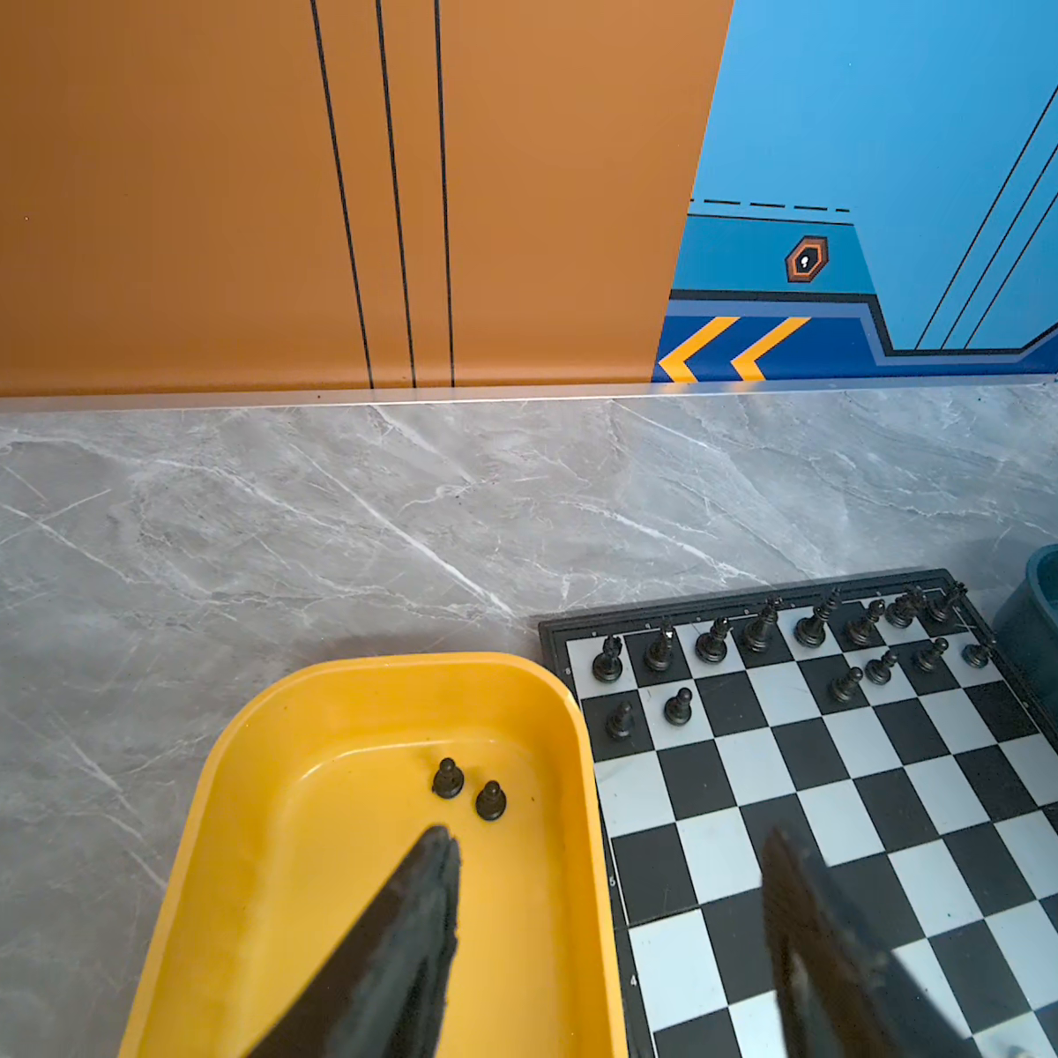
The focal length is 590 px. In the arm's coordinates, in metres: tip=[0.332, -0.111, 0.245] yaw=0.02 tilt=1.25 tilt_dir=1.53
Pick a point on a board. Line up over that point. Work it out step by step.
Board: at (1040, 938)
Where the gripper would land: (518, 1046)
Offset right in the image ~ 0.255 m
Offset up in the image ~ 0.037 m
Image right, in the arm's axes = (cos(yaw), sin(yaw)) = (cos(0.02), sin(0.02)) = (1.000, 0.020)
Image up, in the arm's axes = (-sin(yaw), cos(yaw)) = (-0.020, 1.000)
Move = offset right * image right + offset up * image up = 0.255 * (1.000, 0.020) + 0.037 * (-0.020, 1.000) = (0.254, 0.042) m
New position = tip + move = (0.332, -0.111) + (0.254, 0.042) = (0.586, -0.069) m
Distance to move = sqrt(0.254**2 + 0.042**2) = 0.257 m
Already lined up (within 0.02 m)? 0.257 >= 0.02, so no
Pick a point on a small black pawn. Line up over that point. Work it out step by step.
Small black pawn: at (675, 711)
Where the gripper would land: (518, 1046)
Offset right in the image ~ 0.074 m
Offset up in the image ~ 0.135 m
Image right, in the arm's axes = (cos(yaw), sin(yaw)) = (cos(0.02), sin(0.02)) = (1.000, 0.020)
Image up, in the arm's axes = (-sin(yaw), cos(yaw)) = (-0.020, 1.000)
Move = offset right * image right + offset up * image up = 0.074 * (1.000, 0.020) + 0.135 * (-0.020, 1.000) = (0.071, 0.136) m
New position = tip + move = (0.332, -0.111) + (0.071, 0.136) = (0.403, 0.025) m
Distance to move = sqrt(0.071**2 + 0.136**2) = 0.153 m
Already lined up (within 0.02 m)? 0.153 >= 0.02, so no
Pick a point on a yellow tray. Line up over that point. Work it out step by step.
Yellow tray: at (311, 806)
Where the gripper would land: (518, 1046)
Offset right in the image ~ -0.112 m
Offset up in the image ~ 0.087 m
Image right, in the arm's axes = (cos(yaw), sin(yaw)) = (cos(0.02), sin(0.02)) = (1.000, 0.020)
Image up, in the arm's axes = (-sin(yaw), cos(yaw)) = (-0.020, 1.000)
Move = offset right * image right + offset up * image up = -0.112 * (1.000, 0.020) + 0.087 * (-0.020, 1.000) = (-0.114, 0.085) m
New position = tip + move = (0.332, -0.111) + (-0.114, 0.085) = (0.218, -0.026) m
Distance to move = sqrt((-0.114)**2 + 0.085**2) = 0.142 m
Already lined up (within 0.02 m)? 0.142 >= 0.02, so no
